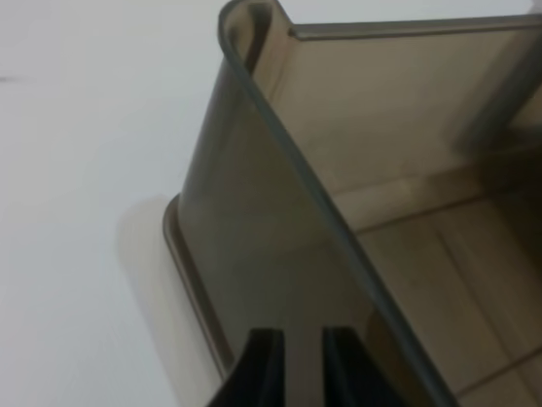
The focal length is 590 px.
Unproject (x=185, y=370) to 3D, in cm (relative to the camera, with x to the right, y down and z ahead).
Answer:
(-2.7, 5.2, 18.5)

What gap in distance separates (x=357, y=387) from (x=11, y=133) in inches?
6.58

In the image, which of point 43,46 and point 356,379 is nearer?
point 356,379

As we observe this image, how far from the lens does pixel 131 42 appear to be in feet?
0.83

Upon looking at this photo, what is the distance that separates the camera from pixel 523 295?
0.807 feet

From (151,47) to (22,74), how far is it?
0.175 feet

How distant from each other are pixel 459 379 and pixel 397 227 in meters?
0.06

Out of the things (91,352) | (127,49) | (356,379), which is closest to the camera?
(356,379)

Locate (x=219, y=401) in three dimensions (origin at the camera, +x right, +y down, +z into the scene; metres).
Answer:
(-0.008, 0.030, 0.089)

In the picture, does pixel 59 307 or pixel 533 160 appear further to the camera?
pixel 533 160

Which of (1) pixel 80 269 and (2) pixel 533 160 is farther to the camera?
(2) pixel 533 160

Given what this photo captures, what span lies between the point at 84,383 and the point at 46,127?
94mm

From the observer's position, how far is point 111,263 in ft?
0.65

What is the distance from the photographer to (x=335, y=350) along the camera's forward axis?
0.10 m

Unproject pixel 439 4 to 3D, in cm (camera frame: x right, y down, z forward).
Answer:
(9.6, -11.4, 34.0)

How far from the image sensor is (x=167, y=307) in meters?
0.20

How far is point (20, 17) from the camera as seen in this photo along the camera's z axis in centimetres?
24.0

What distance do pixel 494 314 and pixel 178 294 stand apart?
0.416 ft

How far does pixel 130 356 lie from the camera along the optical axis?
0.18 meters

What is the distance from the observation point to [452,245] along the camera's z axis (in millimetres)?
249

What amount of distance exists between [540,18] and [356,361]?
0.518 ft

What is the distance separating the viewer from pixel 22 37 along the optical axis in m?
0.23

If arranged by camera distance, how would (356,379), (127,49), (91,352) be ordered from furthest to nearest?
(127,49) > (91,352) > (356,379)
